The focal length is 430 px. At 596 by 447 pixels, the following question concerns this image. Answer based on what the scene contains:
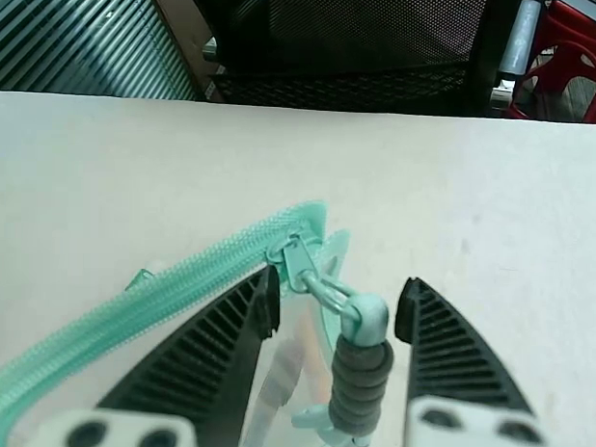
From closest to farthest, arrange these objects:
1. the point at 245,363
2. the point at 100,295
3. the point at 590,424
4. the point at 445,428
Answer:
the point at 445,428 → the point at 245,363 → the point at 590,424 → the point at 100,295

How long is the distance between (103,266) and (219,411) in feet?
0.952

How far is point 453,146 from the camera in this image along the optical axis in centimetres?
35.7

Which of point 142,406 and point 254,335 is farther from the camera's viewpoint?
point 254,335

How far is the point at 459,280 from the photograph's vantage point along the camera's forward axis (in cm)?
30.6

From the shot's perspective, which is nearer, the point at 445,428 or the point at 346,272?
the point at 445,428

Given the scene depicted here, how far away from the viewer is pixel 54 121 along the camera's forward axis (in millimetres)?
426

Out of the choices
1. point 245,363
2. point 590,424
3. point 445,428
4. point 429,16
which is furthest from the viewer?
point 429,16

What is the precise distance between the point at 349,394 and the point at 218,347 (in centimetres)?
5.5

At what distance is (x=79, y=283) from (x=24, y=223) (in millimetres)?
85

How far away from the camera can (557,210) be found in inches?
12.61

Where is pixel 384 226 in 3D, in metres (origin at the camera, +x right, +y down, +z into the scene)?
(0.066, 0.003, 0.332)

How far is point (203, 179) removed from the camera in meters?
0.373

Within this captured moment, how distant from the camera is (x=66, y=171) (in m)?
0.395

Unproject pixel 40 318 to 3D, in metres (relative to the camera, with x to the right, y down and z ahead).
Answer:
(-0.193, 0.071, 0.332)

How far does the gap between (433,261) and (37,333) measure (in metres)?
0.295

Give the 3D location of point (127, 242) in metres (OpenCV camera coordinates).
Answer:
(-0.136, 0.015, 0.353)

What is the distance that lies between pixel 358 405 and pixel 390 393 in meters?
0.147

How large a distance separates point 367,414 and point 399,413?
0.149 m

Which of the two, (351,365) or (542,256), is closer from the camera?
(351,365)

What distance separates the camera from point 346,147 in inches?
14.59

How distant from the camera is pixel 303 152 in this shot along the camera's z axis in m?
0.373

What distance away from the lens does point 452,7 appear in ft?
1.892
